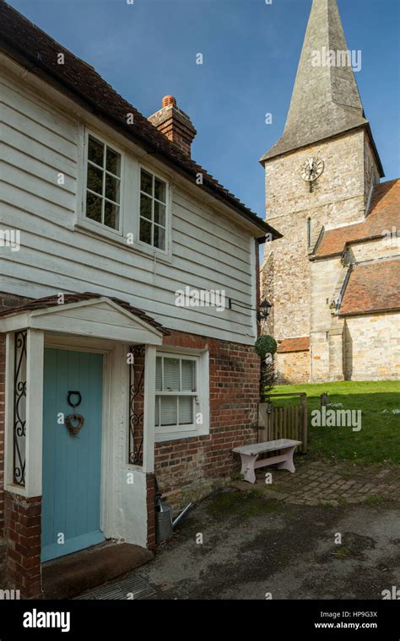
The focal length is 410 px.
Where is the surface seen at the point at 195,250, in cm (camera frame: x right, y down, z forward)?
(-8, -117, 693)

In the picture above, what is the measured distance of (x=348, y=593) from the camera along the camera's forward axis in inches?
152

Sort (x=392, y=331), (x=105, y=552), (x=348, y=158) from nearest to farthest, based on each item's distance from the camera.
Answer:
(x=105, y=552) → (x=392, y=331) → (x=348, y=158)

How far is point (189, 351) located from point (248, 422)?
7.22 ft

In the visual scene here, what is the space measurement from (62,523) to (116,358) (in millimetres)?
2004

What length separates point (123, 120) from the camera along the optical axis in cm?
550

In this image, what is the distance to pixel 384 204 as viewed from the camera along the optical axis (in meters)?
28.2

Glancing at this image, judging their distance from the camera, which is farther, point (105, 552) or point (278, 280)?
point (278, 280)

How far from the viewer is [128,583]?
4176 millimetres

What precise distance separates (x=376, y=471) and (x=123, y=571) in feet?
18.2

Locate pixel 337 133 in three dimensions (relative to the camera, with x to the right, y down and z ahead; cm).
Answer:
(996, -1358, 2988)

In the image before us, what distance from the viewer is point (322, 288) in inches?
1056

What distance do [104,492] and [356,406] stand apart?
1004cm

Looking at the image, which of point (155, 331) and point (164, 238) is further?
point (164, 238)

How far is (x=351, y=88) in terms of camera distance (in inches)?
1293

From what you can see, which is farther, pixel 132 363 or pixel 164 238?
pixel 164 238

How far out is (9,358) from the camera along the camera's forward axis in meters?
4.02

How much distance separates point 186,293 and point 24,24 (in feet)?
16.4

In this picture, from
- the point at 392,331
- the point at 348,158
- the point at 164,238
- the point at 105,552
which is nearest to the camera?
the point at 105,552

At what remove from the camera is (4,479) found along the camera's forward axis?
389cm

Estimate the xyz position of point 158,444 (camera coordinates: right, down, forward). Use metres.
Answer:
(-0.59, 1.77, 5.84)

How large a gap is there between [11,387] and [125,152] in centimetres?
353

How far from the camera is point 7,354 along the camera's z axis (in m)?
4.02
